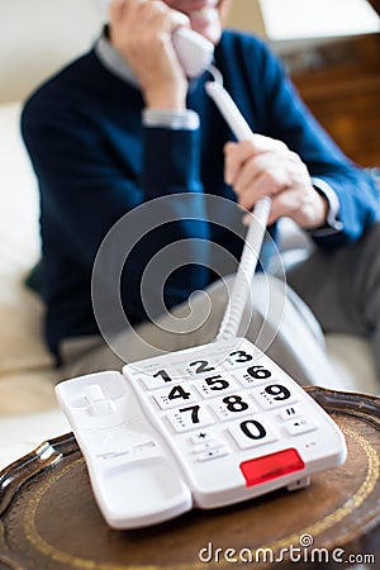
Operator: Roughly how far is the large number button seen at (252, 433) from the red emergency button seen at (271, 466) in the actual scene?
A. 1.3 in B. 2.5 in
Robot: A
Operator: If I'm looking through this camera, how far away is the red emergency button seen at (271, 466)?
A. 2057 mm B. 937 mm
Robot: B
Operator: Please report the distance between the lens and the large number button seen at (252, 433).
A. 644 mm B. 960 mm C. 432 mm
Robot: B
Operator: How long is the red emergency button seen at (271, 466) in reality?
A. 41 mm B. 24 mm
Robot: A
